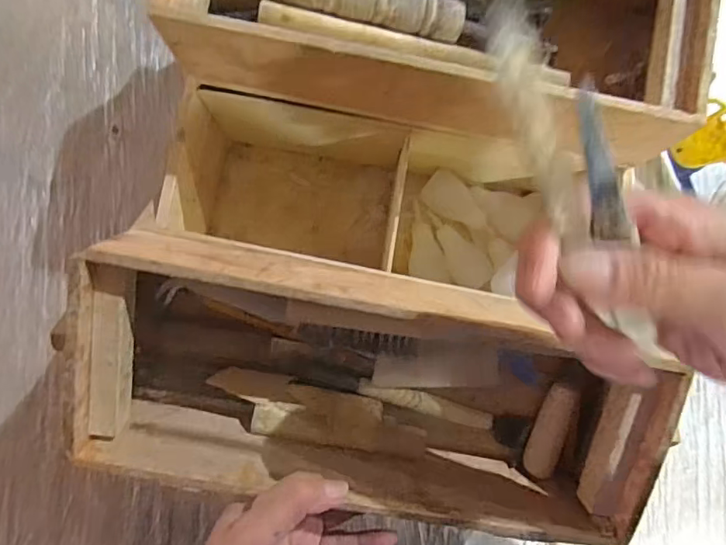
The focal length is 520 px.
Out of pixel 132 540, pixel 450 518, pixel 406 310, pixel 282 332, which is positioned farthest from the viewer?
pixel 132 540

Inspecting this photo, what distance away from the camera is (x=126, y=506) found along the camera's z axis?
1.388 feet

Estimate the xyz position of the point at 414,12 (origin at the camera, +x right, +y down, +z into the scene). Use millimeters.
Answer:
(32, -158, 312)

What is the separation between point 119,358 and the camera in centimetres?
27.0

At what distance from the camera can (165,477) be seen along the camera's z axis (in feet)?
0.89

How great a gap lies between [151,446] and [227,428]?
4.6 centimetres

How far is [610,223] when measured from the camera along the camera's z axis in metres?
0.18

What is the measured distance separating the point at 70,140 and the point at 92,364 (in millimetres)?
272

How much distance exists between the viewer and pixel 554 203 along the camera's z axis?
0.17m

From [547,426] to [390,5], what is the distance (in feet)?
0.92

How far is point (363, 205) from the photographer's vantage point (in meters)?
0.45

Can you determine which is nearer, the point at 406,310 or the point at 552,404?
the point at 406,310

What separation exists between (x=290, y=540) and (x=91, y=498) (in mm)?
218

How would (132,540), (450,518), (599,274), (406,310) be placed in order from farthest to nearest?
1. (132,540)
2. (450,518)
3. (406,310)
4. (599,274)

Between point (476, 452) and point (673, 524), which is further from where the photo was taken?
point (673, 524)

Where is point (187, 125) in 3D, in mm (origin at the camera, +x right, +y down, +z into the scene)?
(-122, -103, 362)

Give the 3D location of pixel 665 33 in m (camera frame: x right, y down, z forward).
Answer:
(0.178, -0.140, 0.299)

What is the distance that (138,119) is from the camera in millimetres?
457

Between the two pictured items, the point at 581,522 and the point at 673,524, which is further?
the point at 673,524

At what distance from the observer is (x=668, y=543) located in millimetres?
429

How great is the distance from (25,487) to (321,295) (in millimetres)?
342

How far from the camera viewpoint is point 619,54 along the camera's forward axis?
35.0 cm

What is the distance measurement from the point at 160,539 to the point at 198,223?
0.25 meters
